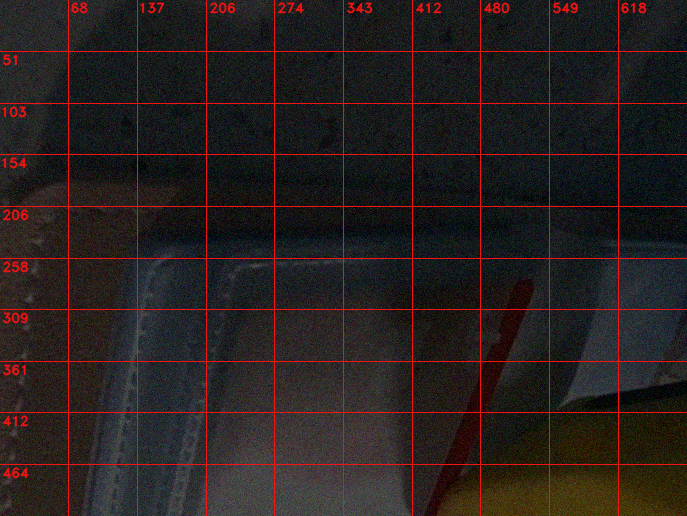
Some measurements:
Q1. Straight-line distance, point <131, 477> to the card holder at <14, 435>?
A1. 1.4 centimetres

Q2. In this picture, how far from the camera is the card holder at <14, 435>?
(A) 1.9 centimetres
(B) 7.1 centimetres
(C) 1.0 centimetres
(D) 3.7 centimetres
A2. B

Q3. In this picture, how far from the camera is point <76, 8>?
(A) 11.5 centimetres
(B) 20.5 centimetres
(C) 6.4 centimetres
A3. C

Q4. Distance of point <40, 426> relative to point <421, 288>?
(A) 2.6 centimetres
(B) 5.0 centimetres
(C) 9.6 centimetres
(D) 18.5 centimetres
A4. B

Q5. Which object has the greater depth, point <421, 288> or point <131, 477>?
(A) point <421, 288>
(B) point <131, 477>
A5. A

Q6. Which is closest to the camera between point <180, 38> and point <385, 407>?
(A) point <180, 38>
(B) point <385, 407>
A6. A

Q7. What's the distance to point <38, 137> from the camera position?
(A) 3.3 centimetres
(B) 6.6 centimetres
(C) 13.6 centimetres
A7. B

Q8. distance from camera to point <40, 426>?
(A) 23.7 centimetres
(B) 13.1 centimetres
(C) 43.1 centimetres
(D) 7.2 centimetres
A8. D

